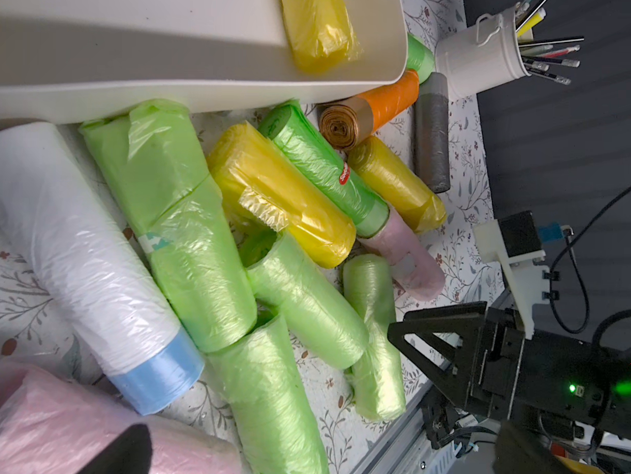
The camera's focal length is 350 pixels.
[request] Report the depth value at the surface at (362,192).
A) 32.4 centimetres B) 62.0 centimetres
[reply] A
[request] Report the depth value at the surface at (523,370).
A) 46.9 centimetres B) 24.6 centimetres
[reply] B
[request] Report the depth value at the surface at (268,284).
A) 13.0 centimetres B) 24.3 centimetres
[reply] B
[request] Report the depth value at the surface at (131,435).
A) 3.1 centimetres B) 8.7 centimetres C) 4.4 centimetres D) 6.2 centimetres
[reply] B
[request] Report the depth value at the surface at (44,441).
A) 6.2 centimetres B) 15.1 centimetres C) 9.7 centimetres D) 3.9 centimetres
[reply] B
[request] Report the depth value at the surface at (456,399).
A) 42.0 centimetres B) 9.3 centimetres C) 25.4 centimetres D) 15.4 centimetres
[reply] C
